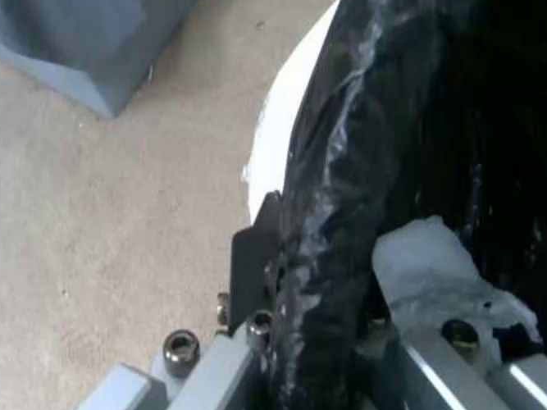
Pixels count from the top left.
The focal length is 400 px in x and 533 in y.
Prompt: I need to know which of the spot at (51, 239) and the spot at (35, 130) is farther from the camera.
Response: The spot at (35, 130)

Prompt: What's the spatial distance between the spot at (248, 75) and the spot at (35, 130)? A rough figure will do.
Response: 36 centimetres

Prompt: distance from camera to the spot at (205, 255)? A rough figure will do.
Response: 48 centimetres

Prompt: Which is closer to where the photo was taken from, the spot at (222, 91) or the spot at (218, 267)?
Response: The spot at (218, 267)

